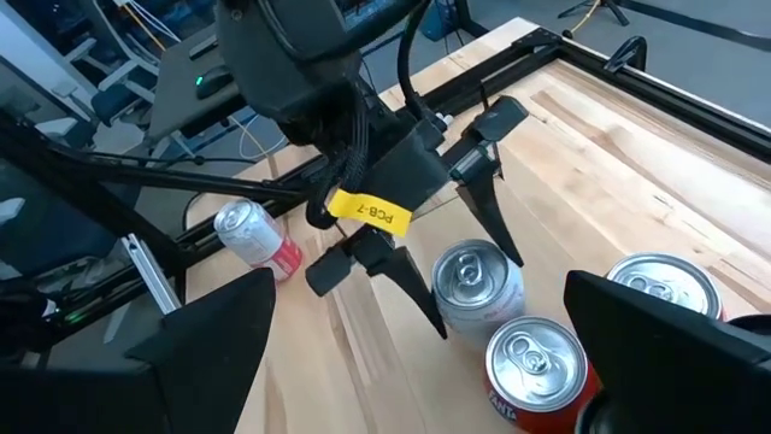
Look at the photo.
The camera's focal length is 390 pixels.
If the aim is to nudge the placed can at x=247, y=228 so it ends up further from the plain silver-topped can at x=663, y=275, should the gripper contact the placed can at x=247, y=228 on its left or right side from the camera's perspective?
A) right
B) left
A
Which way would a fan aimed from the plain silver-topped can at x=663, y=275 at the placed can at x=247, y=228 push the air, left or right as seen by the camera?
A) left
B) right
A
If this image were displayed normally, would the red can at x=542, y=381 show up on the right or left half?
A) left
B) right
B
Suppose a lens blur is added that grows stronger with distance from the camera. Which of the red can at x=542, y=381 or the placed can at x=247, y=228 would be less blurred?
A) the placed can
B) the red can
B
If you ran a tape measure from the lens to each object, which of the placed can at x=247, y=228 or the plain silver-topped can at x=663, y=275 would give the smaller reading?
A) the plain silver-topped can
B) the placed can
A
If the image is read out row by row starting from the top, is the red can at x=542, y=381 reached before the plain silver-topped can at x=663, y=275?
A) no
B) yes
A
